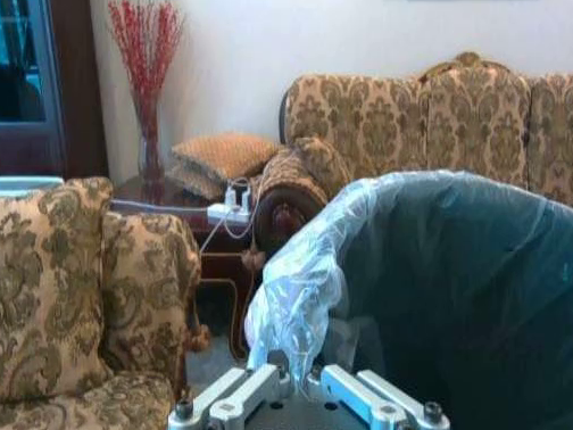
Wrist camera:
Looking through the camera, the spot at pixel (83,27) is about 210.7 cm away.
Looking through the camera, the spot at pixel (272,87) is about 225.2 cm away.
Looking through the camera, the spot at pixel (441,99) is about 200.1 cm away.
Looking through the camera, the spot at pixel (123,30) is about 199.3 cm away.
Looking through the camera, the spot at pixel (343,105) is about 198.5 cm away.
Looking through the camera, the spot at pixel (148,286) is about 93.5 cm away.
